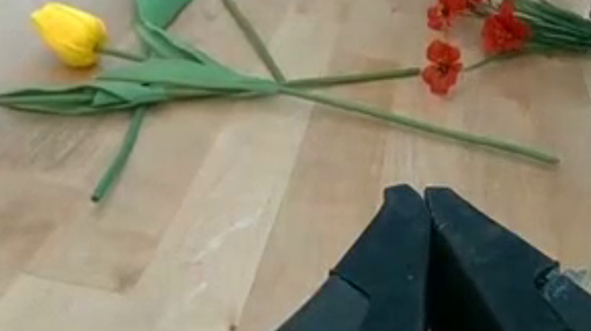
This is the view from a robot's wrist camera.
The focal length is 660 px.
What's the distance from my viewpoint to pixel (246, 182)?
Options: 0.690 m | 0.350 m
0.350 m

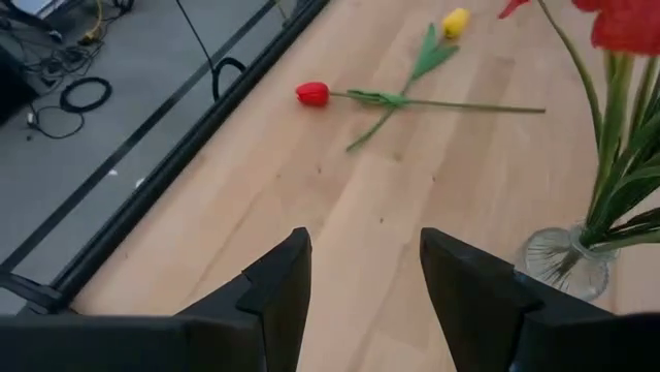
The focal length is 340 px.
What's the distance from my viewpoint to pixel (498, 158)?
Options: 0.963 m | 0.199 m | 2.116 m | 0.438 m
0.438 m

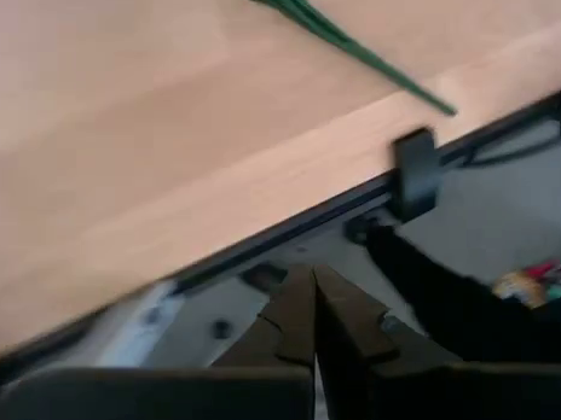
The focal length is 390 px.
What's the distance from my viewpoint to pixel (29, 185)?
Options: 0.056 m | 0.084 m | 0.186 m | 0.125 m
0.186 m

